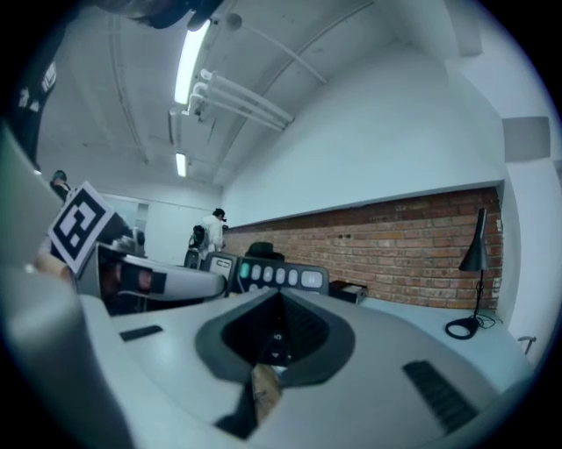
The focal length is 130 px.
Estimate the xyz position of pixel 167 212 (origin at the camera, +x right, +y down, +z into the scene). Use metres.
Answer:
(-3.478, -0.354, 3.234)

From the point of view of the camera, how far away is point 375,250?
0.769 m

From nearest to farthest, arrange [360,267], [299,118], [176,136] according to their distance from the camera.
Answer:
1. [360,267]
2. [299,118]
3. [176,136]

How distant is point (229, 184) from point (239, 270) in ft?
12.920

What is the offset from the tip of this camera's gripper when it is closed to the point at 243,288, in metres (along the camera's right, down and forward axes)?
(-0.036, 0.019, 0.030)

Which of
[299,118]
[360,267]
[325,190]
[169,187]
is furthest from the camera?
[169,187]

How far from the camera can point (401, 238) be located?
643 millimetres

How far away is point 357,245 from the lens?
0.872 metres

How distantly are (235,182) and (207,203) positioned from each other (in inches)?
64.29

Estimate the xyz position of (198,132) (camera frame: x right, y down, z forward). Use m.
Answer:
(-1.315, -1.450, 1.625)

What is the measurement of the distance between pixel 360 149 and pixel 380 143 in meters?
0.149

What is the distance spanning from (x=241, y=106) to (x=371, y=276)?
8.307ft

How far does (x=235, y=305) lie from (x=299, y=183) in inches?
50.65

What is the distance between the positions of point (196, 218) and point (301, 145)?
12.762ft

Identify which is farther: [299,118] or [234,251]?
[234,251]

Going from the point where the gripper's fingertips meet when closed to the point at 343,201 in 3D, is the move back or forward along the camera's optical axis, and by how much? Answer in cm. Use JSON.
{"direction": "forward", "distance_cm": 76.3}

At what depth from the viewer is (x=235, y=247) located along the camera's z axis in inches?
114.37

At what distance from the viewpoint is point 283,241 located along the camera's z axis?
155.8cm

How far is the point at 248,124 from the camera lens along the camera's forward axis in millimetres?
1899

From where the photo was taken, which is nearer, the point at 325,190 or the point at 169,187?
the point at 325,190

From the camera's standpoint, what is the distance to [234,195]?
298.8 cm

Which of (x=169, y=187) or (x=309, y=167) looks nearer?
(x=309, y=167)

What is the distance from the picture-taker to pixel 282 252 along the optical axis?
1548 mm

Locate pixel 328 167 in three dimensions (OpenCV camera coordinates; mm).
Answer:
(385, -465, 999)

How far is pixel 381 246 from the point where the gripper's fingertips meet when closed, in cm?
91.8

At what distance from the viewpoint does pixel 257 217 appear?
189.6 cm

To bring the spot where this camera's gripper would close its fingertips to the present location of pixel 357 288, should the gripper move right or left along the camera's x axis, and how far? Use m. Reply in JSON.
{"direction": "right", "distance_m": 0.503}
